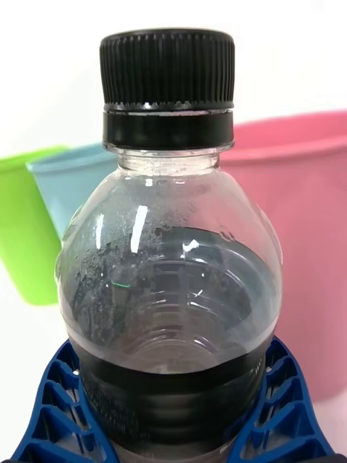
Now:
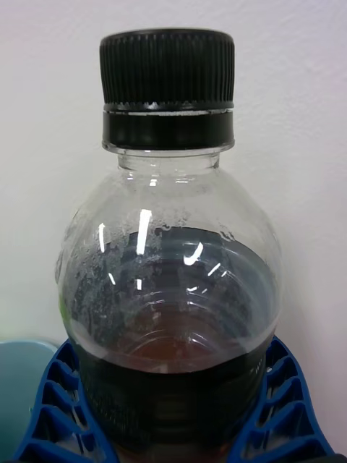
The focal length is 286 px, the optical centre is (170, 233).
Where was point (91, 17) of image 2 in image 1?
out of view
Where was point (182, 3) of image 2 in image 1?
out of view
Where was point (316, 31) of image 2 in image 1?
out of view
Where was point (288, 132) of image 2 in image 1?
out of view
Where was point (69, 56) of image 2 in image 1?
out of view
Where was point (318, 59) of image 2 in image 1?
out of view
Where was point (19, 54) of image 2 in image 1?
out of view
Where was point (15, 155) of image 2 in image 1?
out of view
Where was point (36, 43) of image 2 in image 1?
out of view
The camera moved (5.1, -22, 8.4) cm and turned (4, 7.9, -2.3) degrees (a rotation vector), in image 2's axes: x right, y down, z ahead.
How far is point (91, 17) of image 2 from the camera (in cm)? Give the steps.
In image 1: out of view, so can't triangulate
Depth by eye ≈ 17.5 cm
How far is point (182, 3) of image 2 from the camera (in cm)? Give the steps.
In image 1: out of view, so can't triangulate
Depth by eye ≈ 16.2 cm
